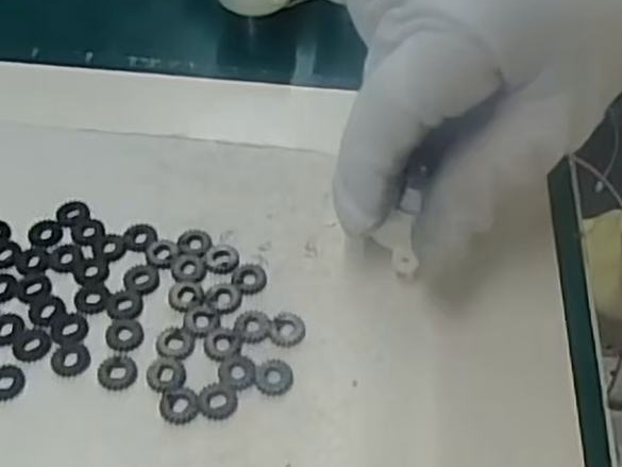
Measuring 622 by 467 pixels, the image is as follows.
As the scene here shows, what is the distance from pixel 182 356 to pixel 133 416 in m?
0.022

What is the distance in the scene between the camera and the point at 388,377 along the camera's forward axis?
0.212 metres

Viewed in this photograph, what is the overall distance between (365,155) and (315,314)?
0.051 metres

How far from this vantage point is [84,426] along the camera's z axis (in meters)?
0.200

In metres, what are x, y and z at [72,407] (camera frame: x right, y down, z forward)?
(-0.065, 0.047, 0.203)

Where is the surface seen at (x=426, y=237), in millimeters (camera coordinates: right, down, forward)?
(32, 1, 209)

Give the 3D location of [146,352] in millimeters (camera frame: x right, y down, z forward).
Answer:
(-47, 34, 215)

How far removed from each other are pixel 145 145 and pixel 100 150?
16mm

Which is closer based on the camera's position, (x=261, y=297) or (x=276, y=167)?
(x=261, y=297)

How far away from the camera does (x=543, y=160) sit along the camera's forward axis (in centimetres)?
20.6

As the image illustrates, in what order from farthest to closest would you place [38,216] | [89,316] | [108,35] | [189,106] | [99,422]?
1. [108,35]
2. [189,106]
3. [38,216]
4. [89,316]
5. [99,422]

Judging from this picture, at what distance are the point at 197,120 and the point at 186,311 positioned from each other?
0.084 metres

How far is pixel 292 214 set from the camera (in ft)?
0.823

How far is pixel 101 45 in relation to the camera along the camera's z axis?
1.004ft

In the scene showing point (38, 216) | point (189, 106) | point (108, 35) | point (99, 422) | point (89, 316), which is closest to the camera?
point (99, 422)

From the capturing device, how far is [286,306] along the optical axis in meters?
0.226

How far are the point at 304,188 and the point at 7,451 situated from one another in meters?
0.122

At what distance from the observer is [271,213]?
0.251 metres

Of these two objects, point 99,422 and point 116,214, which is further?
point 116,214

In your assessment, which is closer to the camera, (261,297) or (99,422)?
(99,422)

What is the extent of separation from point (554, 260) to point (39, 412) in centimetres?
15.8

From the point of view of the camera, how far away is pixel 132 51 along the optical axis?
304mm

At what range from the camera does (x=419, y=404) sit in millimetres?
208
